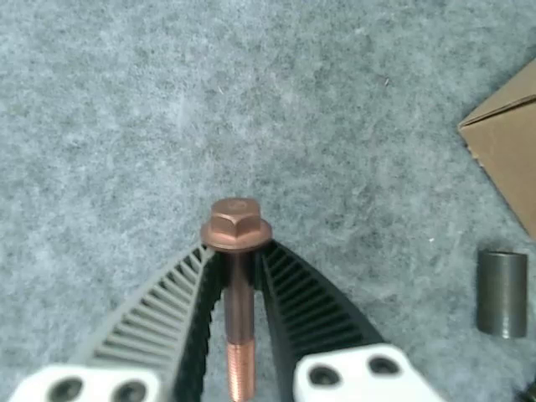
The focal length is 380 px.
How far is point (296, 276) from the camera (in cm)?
10.6
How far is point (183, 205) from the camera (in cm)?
14.7
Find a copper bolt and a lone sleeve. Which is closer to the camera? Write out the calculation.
Copper bolt: at (239, 277), depth ~ 11.8 cm
Lone sleeve: at (502, 293), depth ~ 15.9 cm
Compare the depths: 11.8 < 15.9
Answer: copper bolt
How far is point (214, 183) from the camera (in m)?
0.150
